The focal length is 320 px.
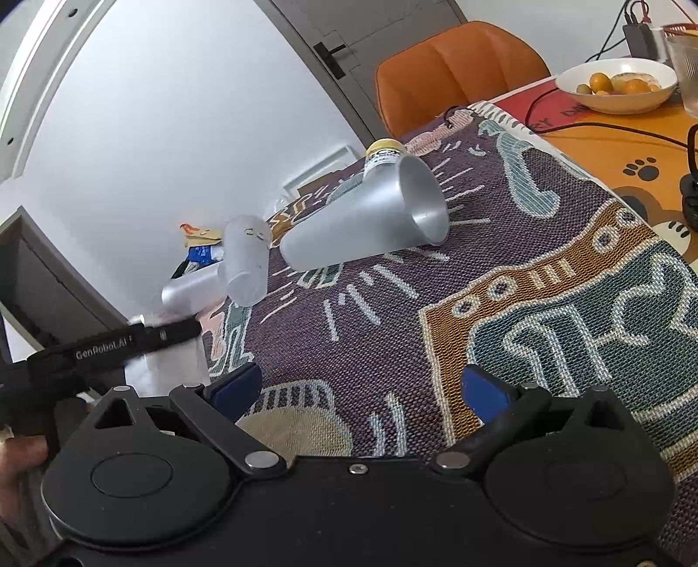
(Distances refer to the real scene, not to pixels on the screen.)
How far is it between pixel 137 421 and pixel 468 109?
59.5 cm

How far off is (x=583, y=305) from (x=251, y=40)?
1.883 m

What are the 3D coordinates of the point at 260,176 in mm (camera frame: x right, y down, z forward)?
(-585, -671, 1810)

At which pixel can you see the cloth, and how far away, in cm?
[545, 305], 18.1 cm

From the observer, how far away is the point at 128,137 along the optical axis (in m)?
1.541

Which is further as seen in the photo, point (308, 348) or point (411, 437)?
point (308, 348)

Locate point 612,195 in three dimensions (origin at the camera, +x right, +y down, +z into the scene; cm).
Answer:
(19.0, -7.0, 18.0)

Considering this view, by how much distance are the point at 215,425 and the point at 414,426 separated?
14.6 centimetres

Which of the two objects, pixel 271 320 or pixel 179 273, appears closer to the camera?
pixel 271 320

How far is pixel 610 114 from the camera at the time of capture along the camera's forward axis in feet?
0.915

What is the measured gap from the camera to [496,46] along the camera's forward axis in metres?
0.611

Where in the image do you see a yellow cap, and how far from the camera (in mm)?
(382, 143), 412 mm

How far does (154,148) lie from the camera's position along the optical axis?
1620 mm

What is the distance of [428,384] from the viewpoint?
197mm

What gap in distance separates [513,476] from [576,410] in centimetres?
3.7

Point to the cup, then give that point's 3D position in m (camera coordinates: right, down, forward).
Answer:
[166,367], at (-0.124, 0.051, 0.181)

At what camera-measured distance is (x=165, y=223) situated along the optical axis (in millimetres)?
1958

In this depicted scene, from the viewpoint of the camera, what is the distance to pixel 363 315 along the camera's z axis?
0.287 m

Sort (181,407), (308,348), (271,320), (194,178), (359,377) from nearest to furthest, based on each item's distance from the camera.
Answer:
(181,407) < (359,377) < (308,348) < (271,320) < (194,178)

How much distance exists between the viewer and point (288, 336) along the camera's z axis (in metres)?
0.334
